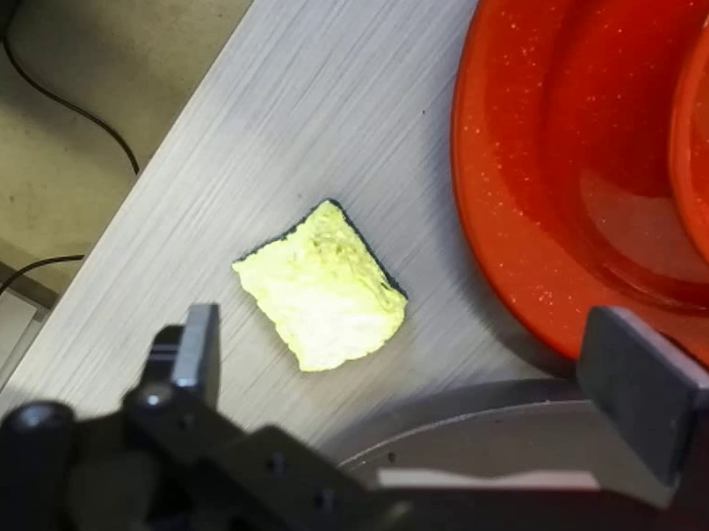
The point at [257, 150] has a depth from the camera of 10.6 inches.
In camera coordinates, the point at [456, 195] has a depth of 10.6 inches.
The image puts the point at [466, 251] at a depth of 11.8 inches.
